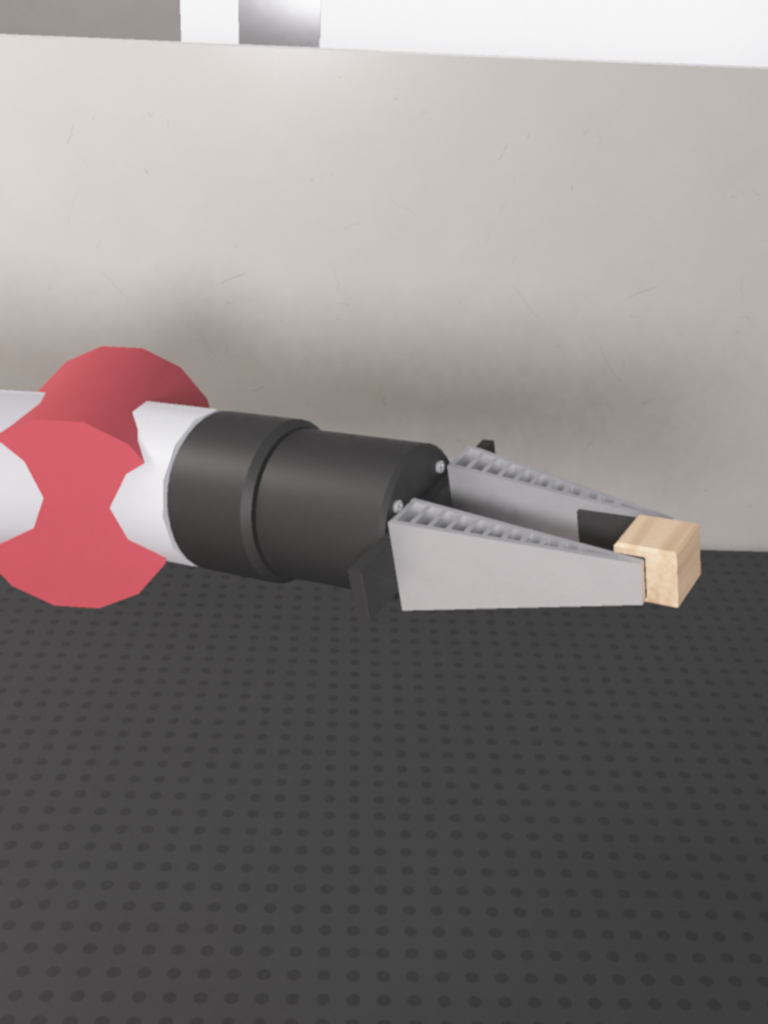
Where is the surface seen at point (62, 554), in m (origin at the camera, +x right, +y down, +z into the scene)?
(-0.142, 0.019, 0.520)

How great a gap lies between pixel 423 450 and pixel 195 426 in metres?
0.10

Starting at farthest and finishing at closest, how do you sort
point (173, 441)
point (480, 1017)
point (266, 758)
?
1. point (266, 758)
2. point (480, 1017)
3. point (173, 441)

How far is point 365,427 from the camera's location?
1.00 metres

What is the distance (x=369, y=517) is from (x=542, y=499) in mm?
67

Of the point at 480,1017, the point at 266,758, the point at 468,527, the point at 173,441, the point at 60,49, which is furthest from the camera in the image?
the point at 60,49

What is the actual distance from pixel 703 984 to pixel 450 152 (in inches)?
23.89

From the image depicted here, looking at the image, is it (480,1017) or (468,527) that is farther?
(480,1017)

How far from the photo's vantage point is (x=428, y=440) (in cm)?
100.5

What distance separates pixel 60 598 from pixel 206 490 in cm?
10.1

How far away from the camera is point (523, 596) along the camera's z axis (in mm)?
426

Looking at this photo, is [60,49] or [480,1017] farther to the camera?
[60,49]

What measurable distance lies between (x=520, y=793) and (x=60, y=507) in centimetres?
36.1

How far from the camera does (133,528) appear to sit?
0.51 m

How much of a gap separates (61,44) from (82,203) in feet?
0.38

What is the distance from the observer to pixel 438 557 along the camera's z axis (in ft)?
1.41

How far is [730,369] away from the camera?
982mm

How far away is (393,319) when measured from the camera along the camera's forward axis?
0.96 m

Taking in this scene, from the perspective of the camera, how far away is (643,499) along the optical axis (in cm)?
103.3

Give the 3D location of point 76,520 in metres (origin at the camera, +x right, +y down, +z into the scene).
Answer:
(-0.134, 0.004, 0.512)

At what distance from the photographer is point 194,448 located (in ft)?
1.60

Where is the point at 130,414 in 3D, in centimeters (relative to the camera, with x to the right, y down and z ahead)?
(-11.1, -4.3, 51.7)

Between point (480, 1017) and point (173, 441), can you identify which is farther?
point (480, 1017)
